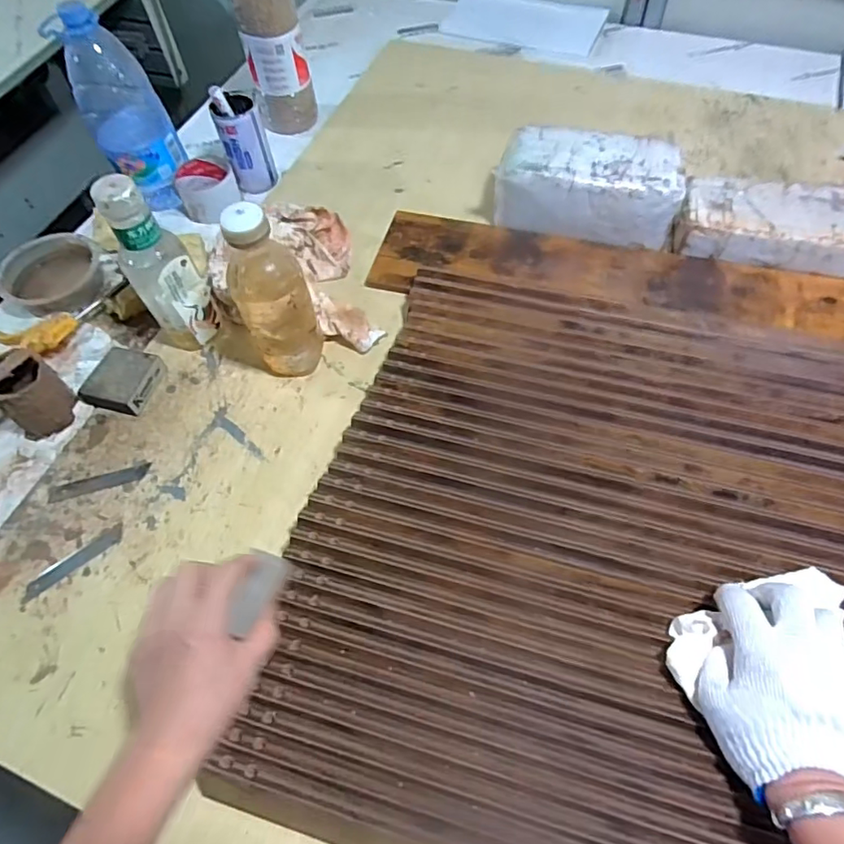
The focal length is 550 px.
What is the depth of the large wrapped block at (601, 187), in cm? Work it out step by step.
Endpoints: (495, 175), (685, 198)
True size: about 24.4 cm
Size in pixels = sqrt((685 - 495)^2 + (198 - 175)^2) = 191 px
Distance from the camera = focal length * true size / size in pixels = 550 * 24.4 / 191 = 70.3 cm
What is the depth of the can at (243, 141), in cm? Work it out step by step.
Endpoints: (218, 86), (259, 195)
True size: about 16.6 cm
Size in pixels = sqrt((259 - 218)^2 + (195 - 86)^2) = 116 px
Distance from the camera = focal length * true size / size in pixels = 550 * 16.6 / 116 = 78.7 cm
